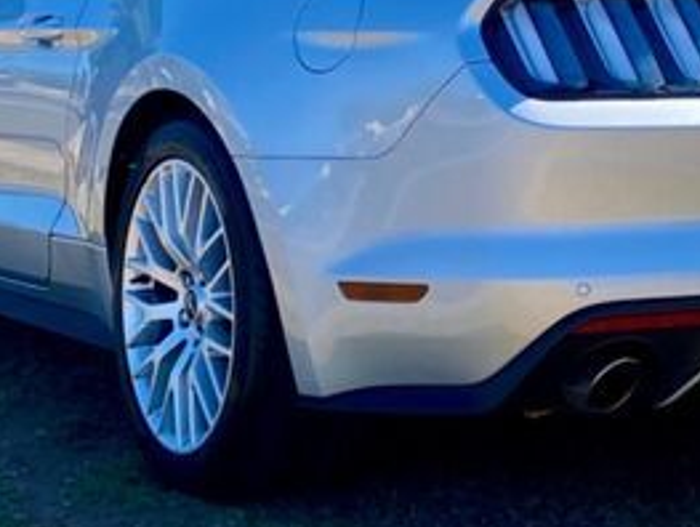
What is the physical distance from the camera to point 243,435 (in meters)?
4.21

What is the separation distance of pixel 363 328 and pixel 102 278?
1.13 metres

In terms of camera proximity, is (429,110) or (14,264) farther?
(14,264)

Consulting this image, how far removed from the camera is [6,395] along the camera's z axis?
5.53 meters

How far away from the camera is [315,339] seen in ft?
13.0

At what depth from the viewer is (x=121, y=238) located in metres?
4.70

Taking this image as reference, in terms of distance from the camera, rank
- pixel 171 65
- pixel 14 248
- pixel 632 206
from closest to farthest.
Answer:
1. pixel 632 206
2. pixel 171 65
3. pixel 14 248

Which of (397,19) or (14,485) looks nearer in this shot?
(397,19)

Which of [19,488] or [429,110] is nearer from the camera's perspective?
[429,110]

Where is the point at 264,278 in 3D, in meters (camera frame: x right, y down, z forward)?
(-0.17, 0.03, 4.12)

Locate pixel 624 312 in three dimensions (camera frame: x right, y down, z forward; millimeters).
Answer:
(490, 89, 3659)

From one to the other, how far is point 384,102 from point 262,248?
17.9 inches

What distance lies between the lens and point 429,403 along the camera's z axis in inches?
153

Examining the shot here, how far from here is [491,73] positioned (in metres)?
3.68

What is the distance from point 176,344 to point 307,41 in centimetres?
80

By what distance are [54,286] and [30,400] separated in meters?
0.42

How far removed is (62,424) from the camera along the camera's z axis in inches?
204

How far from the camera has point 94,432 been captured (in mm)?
5091

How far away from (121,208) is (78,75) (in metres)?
0.38

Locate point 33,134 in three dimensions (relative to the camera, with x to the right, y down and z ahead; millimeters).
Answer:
(-782, -322, 5170)

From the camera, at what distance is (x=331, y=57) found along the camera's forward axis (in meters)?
3.97

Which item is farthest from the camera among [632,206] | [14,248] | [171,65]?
[14,248]

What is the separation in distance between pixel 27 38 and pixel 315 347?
5.31 feet
